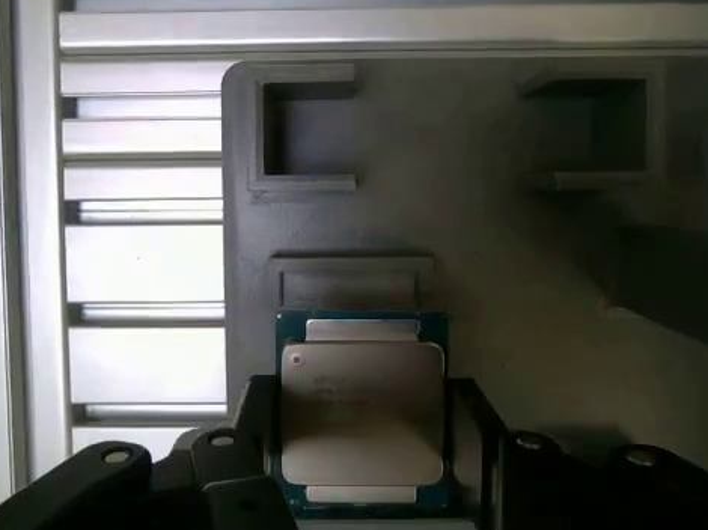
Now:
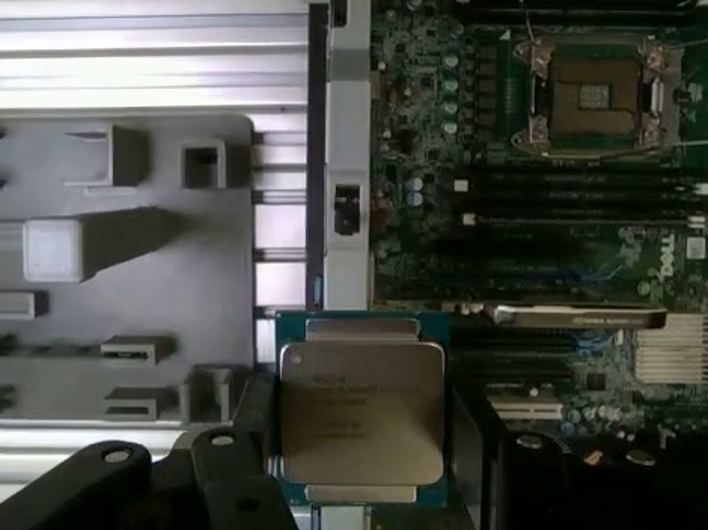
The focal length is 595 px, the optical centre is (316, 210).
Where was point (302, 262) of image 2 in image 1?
out of view
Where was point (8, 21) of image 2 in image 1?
out of view
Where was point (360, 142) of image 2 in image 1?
out of view
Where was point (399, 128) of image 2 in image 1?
out of view
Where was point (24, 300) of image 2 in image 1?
hidden
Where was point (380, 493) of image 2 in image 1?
moved
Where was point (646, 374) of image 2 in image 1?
out of view
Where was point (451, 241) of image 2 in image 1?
out of view
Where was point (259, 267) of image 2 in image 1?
out of view
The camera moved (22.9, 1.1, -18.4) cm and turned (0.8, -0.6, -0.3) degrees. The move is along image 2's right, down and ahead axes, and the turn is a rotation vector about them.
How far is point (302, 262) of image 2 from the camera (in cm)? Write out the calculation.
Same point in image 1: out of view, so can't triangulate
Depth ~ 40.2 cm
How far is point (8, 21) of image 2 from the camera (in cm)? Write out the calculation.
Same point in image 1: out of view, so can't triangulate
Depth ~ 40.1 cm
